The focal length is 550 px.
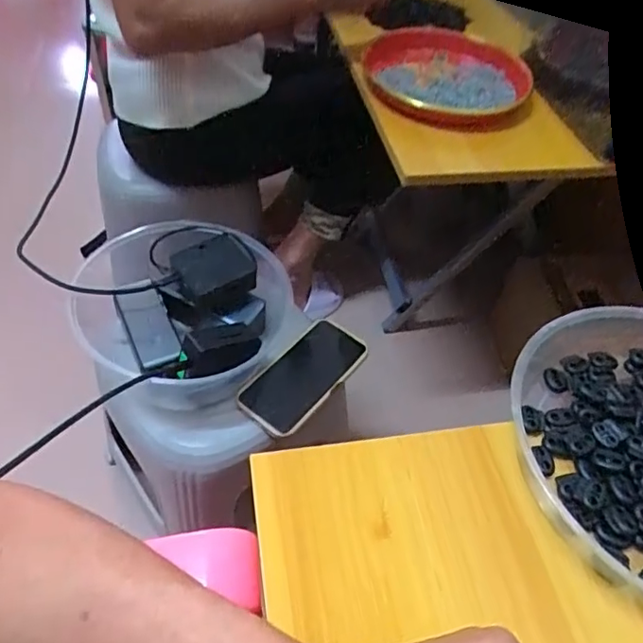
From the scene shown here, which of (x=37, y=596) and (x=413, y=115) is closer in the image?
(x=37, y=596)

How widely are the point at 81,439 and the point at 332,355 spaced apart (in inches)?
16.18

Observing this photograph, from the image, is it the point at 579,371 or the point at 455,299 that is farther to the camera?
the point at 455,299

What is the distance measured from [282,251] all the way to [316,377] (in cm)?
41.8

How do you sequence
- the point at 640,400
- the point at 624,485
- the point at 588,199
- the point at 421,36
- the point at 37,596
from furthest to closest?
the point at 588,199, the point at 421,36, the point at 640,400, the point at 624,485, the point at 37,596

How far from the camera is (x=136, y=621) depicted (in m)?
0.25

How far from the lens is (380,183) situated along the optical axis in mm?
1273

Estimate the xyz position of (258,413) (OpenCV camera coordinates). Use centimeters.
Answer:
(-7.1, 10.4, 62.0)

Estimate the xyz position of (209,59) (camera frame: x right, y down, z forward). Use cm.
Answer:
(-14.7, -34.5, 72.3)

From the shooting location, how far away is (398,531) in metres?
0.34

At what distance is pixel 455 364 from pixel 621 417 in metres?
0.76

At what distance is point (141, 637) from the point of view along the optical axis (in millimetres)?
252

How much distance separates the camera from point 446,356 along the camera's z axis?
114.3 cm

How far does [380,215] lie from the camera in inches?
47.14

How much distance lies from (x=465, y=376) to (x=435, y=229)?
32.1 centimetres

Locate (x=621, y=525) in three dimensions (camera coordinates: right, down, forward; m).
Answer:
(0.190, 0.129, 0.348)

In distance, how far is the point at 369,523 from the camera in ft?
1.14

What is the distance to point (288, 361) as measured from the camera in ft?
2.18

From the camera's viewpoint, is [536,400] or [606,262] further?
[606,262]

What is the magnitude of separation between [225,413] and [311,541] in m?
0.29

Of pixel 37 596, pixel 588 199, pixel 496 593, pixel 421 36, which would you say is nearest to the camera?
pixel 37 596

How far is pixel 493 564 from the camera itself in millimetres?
336

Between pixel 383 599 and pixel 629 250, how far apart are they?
0.88 meters
